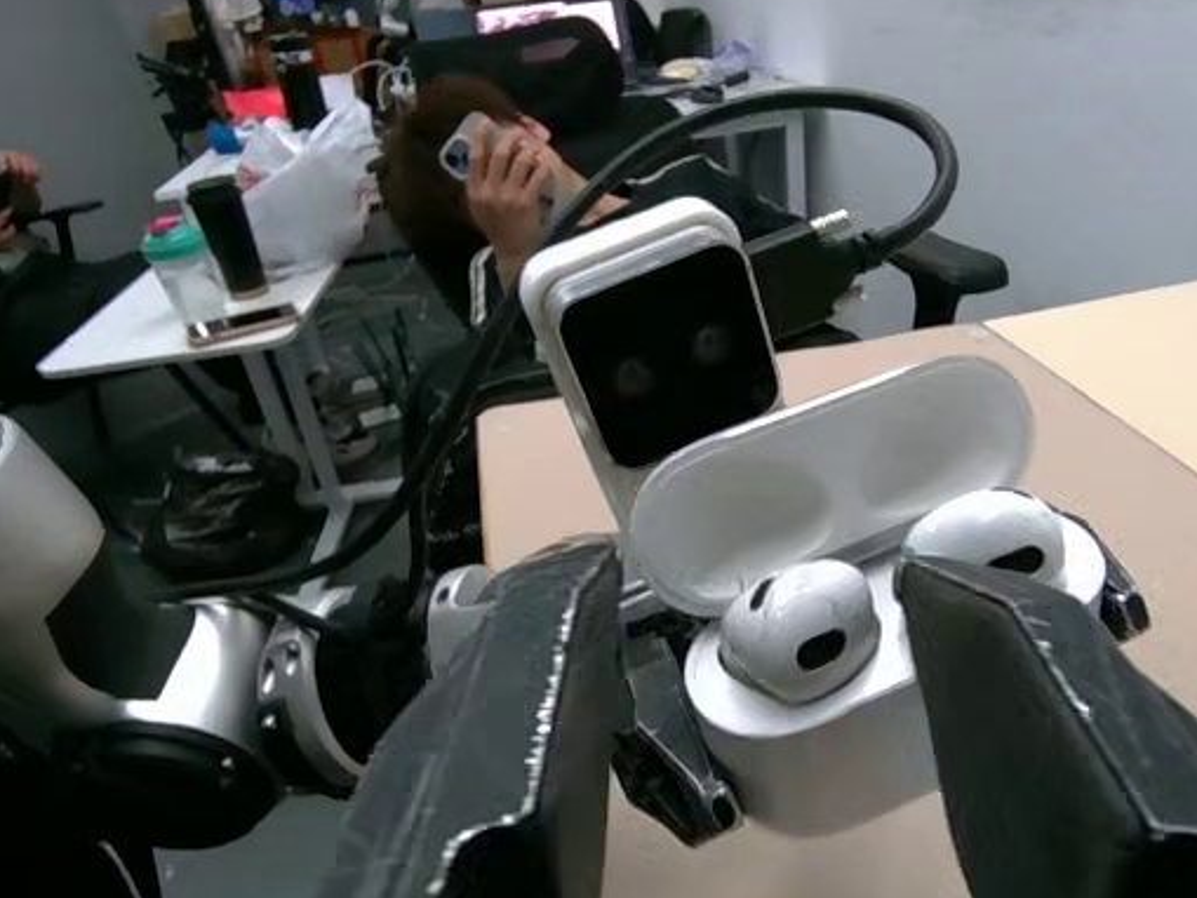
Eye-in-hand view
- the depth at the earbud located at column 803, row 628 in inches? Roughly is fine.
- 5 in
